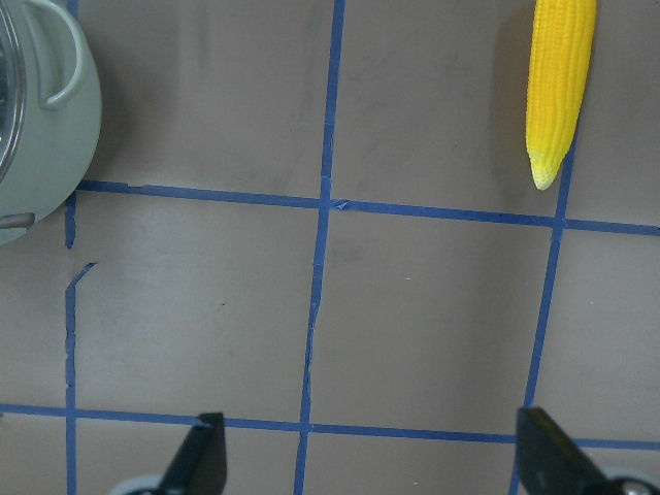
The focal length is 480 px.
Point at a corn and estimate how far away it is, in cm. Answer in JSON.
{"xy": [564, 23], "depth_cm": 40.7}
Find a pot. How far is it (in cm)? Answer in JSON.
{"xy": [48, 79], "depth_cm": 32.8}
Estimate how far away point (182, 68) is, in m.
0.443
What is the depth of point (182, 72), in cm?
44.4
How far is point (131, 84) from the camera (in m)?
0.444
